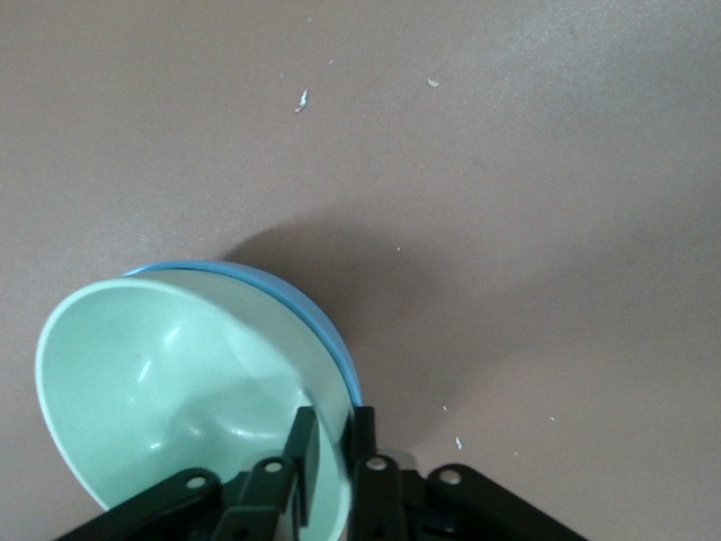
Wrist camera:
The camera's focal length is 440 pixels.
green bowl pixel = (169, 371)
